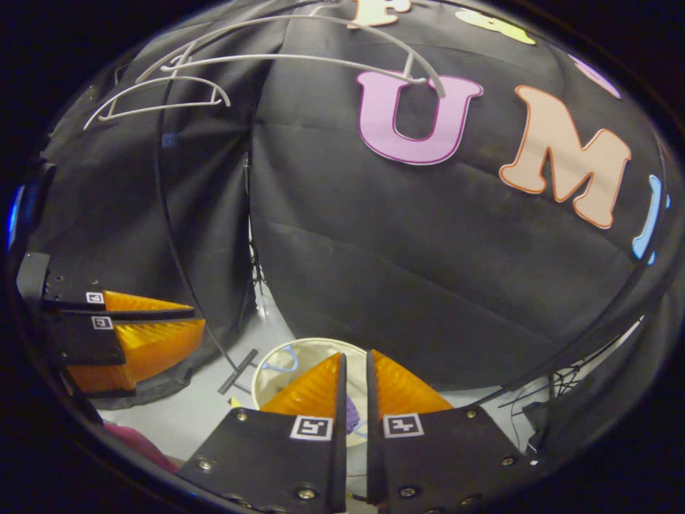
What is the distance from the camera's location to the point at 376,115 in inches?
18.33

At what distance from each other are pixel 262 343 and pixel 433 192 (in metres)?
1.11

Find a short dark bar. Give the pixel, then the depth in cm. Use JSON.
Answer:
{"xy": [237, 371], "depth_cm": 87.1}

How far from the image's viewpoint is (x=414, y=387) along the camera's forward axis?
9.2 centimetres

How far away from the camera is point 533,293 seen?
44.1 cm

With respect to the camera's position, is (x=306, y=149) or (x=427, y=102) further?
(x=306, y=149)

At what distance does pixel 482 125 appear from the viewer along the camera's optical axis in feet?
1.13

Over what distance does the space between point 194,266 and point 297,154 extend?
1.849 feet

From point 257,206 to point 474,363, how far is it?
1061 millimetres

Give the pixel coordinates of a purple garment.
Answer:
[352,412]

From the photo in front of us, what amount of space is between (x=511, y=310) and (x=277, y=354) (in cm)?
69.5

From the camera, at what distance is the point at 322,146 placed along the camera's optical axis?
0.57 metres

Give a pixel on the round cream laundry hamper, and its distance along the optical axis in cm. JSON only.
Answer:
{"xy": [281, 349], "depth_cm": 59.6}

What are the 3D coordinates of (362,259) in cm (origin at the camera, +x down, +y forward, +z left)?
(0.9, 69.4, -6.2)

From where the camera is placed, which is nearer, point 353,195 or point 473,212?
point 473,212

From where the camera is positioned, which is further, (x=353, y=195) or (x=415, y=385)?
(x=353, y=195)

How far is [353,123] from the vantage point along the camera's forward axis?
498mm

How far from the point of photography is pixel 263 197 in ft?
2.50

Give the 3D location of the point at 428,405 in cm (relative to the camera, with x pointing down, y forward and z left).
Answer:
(7.5, 7.5, -3.8)

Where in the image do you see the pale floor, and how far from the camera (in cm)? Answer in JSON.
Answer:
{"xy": [195, 407], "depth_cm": 67.0}

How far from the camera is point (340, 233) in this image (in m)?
0.69
